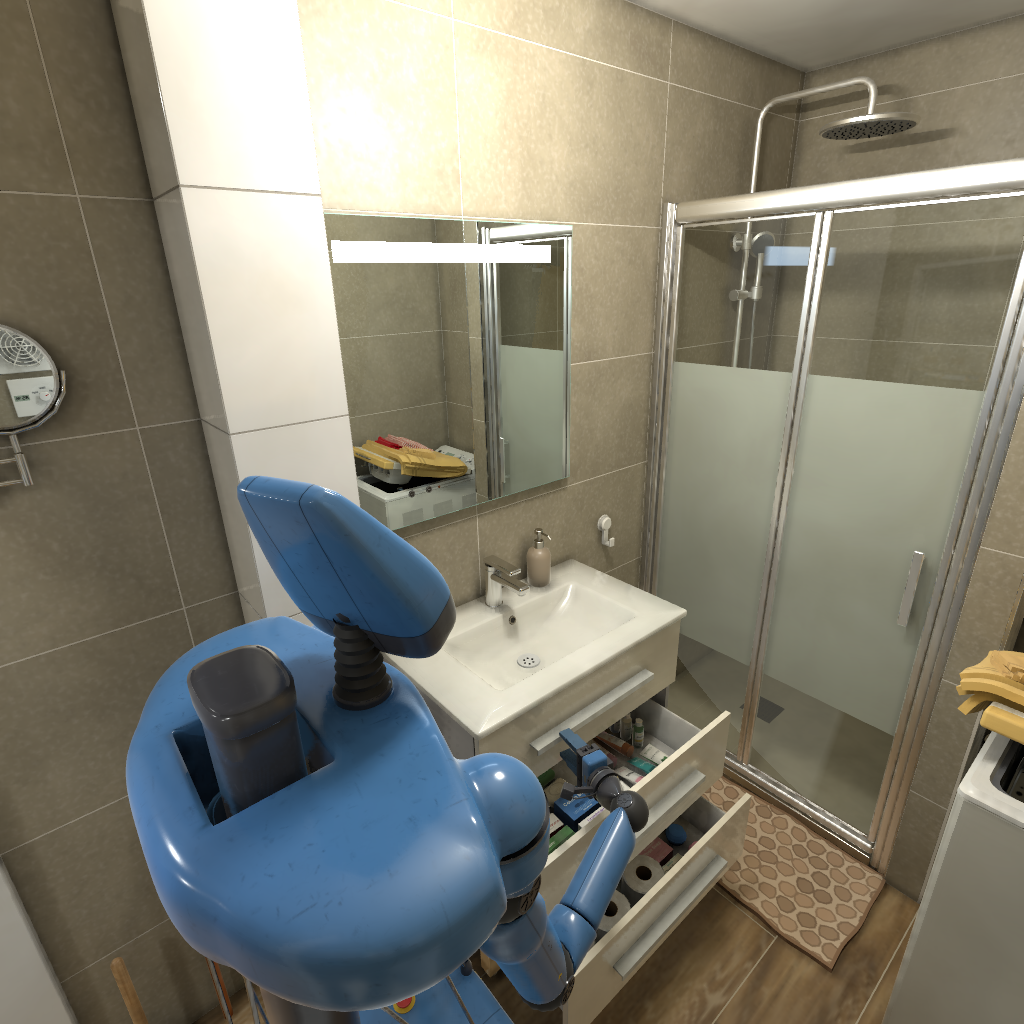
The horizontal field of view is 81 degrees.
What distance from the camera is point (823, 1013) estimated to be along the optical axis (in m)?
1.474

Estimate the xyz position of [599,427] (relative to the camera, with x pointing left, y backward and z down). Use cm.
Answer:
(-27.9, -188.8, -26.9)

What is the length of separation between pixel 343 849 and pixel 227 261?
857 millimetres

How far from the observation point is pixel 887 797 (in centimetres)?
176.6

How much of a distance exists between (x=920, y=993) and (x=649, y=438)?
5.150 ft

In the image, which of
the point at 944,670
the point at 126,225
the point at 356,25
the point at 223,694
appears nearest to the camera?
the point at 223,694

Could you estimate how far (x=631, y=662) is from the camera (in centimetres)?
155.0

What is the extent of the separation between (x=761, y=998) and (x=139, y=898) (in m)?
1.521

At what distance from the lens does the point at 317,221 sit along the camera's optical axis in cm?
100.7

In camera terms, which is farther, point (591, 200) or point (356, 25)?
point (591, 200)

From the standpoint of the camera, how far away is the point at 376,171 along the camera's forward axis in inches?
48.30

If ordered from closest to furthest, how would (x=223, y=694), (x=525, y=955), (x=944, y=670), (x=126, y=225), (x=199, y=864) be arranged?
(x=199, y=864)
(x=223, y=694)
(x=525, y=955)
(x=126, y=225)
(x=944, y=670)

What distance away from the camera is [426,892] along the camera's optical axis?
21.50 inches

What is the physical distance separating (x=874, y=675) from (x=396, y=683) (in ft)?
4.937

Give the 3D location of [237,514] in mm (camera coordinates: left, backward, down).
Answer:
(511, -1103, 5)

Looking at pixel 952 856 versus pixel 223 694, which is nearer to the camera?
pixel 223 694

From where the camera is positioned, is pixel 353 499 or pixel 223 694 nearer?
pixel 223 694

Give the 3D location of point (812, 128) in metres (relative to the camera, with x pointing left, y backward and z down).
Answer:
(-1.079, -2.127, -1.376)

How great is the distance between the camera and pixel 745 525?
189.6 centimetres

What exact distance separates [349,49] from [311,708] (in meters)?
1.198

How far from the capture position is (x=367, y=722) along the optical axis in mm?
749

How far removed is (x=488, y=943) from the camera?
74.6cm

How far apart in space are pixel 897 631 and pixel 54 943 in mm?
2111
